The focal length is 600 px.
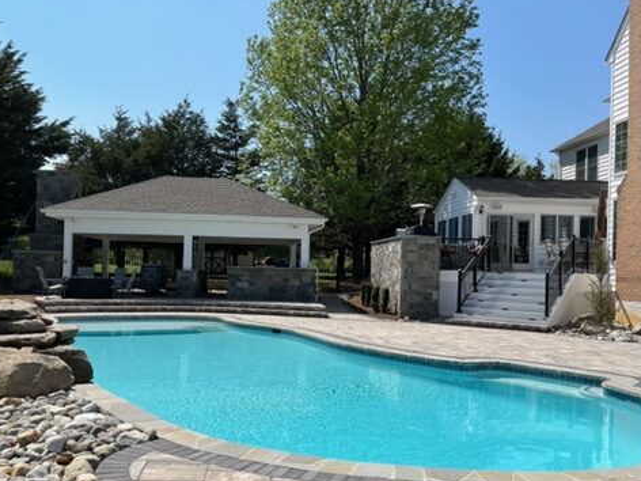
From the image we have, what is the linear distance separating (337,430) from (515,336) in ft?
27.2

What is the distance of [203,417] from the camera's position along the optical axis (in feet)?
22.9

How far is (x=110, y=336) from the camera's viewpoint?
529 inches

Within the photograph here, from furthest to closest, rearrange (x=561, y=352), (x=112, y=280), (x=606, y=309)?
(x=112, y=280)
(x=606, y=309)
(x=561, y=352)

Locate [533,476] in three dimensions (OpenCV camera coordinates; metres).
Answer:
(1.60, 1.78, 4.53)

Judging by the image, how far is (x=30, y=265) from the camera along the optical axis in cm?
1990

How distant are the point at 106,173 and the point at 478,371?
32.9m

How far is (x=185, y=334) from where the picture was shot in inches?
551

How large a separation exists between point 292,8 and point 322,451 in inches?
947

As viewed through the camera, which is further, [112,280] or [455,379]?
[112,280]

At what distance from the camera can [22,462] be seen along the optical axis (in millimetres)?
4282

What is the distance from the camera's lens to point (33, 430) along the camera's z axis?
16.3 ft

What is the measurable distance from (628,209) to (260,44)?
18547 mm

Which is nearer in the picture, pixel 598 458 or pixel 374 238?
pixel 598 458

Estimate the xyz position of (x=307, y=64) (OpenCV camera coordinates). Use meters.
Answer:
(-0.58, -7.55, 26.06)

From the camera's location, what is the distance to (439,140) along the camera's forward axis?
1045 inches

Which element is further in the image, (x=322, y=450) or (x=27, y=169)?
(x=27, y=169)

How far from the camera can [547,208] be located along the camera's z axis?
21678mm

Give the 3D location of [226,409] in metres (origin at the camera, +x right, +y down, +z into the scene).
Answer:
(-1.20, 2.15, 7.46)

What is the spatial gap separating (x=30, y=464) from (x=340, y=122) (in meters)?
23.6

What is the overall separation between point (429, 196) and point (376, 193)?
3.42 metres

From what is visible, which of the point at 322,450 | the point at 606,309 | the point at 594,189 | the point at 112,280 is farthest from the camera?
the point at 594,189

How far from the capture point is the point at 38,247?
22.0 metres
